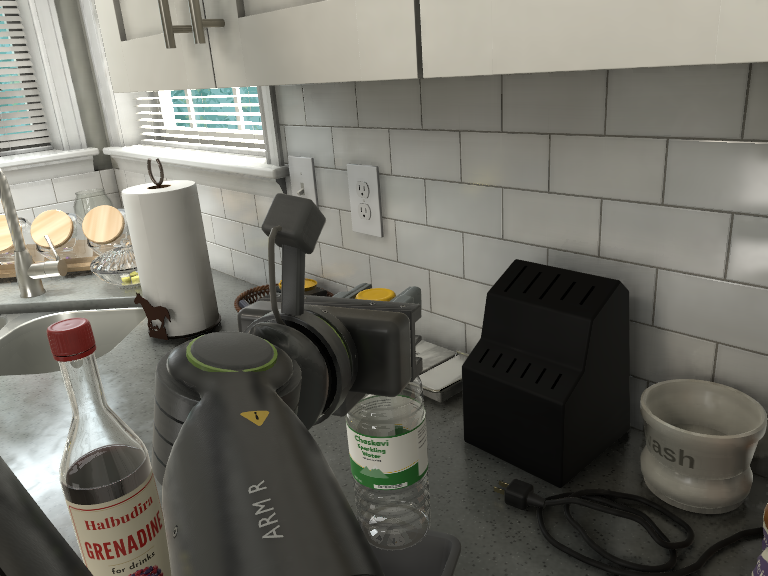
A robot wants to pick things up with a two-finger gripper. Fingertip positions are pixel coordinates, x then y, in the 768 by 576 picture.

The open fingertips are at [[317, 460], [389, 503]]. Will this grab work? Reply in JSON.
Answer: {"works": false, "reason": "slips"}

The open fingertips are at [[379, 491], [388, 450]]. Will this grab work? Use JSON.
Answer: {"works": true}

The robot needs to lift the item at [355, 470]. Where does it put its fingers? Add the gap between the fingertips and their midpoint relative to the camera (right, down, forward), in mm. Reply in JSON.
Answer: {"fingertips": [[340, 465], [437, 459]], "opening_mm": 77, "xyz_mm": [4, 139, 496]}

